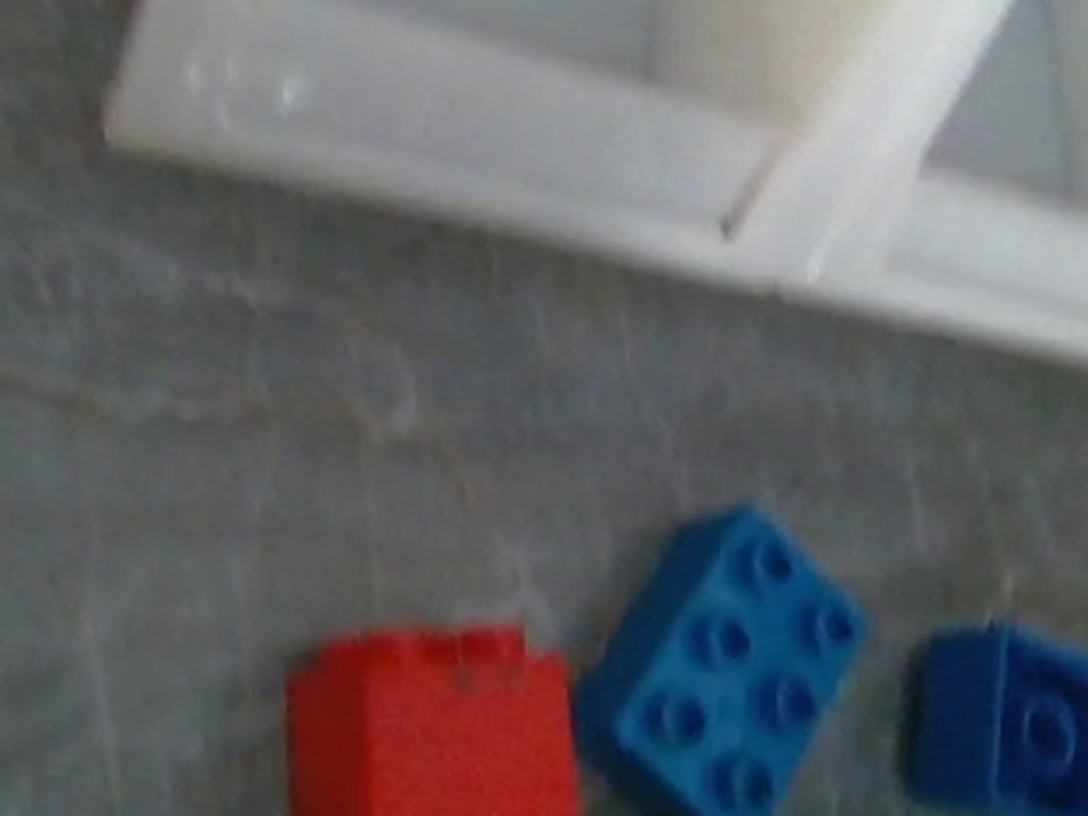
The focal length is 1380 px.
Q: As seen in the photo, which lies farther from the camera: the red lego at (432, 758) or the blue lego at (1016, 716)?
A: the blue lego
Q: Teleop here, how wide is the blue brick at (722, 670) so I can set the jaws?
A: 0.036 m
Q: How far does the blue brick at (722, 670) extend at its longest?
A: 0.050 m
